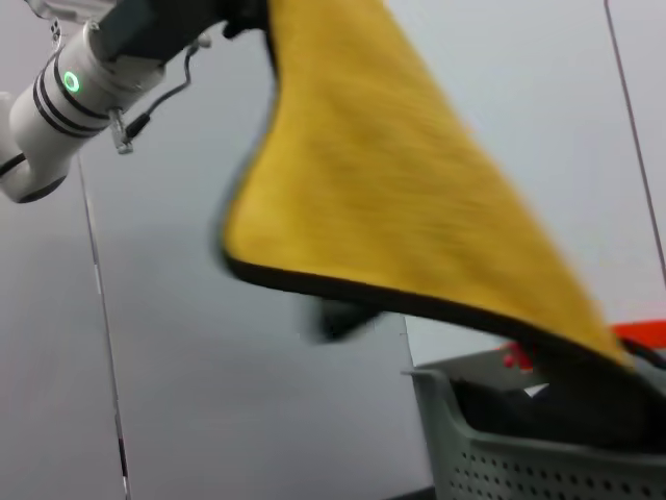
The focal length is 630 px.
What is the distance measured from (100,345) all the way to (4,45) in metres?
0.355

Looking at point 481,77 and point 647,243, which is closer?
point 647,243

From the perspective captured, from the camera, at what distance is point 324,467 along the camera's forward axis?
81.1cm

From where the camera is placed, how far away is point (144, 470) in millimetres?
711

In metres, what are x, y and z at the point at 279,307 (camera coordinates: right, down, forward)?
(-0.079, 0.073, 0.820)

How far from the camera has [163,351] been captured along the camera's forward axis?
29.23 inches

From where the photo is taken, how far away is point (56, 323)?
2.281 feet

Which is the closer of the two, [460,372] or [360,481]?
[460,372]

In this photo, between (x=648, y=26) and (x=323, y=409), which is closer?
(x=648, y=26)

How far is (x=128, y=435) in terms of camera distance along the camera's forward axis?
710 millimetres

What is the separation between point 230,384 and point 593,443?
1.718 feet

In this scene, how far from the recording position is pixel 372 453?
33.30 inches

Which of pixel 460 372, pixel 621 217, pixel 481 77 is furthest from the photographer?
pixel 481 77

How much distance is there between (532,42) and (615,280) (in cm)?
26.6

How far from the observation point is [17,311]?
2.229 ft

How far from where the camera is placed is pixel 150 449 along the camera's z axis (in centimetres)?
71.8

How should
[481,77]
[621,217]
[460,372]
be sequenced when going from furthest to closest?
[481,77] → [621,217] → [460,372]

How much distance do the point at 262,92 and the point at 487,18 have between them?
0.309 m

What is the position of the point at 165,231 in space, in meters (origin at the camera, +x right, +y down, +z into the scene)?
(-0.212, -0.024, 0.768)

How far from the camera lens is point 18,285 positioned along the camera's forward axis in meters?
0.684

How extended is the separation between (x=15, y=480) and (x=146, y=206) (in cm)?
32.5

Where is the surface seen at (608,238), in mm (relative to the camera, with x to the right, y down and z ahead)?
(258, -13, 613)

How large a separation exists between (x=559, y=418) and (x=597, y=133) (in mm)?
357
